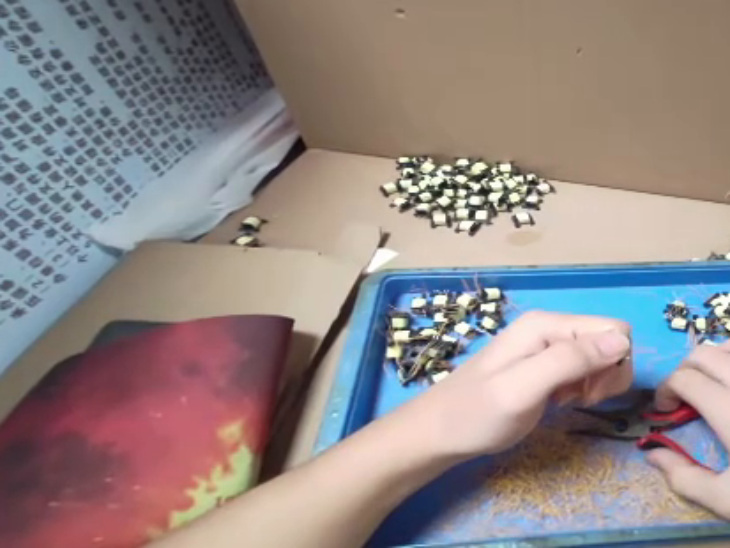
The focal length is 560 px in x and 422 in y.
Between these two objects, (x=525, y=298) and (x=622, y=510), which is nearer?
(x=622, y=510)

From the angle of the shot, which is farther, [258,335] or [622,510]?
[258,335]

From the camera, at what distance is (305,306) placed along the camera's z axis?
0.467 m

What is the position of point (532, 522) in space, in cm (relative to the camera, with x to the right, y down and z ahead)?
(9.2, 18.6, 32.6)

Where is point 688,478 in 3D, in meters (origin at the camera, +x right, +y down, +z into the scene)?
(0.169, 0.152, 0.283)

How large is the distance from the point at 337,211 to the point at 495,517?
0.359 meters

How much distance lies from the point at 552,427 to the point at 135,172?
17.15 inches

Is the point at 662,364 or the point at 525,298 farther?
the point at 525,298

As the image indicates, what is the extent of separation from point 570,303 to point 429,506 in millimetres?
197

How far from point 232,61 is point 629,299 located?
505 mm

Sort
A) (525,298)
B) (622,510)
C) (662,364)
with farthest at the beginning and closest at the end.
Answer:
1. (525,298)
2. (662,364)
3. (622,510)

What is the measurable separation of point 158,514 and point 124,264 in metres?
0.273

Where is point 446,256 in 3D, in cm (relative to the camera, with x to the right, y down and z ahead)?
(6.7, -1.9, 50.1)

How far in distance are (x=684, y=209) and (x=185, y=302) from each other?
423 mm

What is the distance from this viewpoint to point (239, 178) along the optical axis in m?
0.612

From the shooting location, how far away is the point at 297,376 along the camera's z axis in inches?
17.27

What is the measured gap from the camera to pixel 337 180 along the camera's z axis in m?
0.604

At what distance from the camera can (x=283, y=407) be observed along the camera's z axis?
0.426m

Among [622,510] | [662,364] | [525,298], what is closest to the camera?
[622,510]

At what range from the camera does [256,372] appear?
1.290 feet

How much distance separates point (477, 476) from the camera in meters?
0.351

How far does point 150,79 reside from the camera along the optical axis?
1.843 ft

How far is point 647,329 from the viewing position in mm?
390
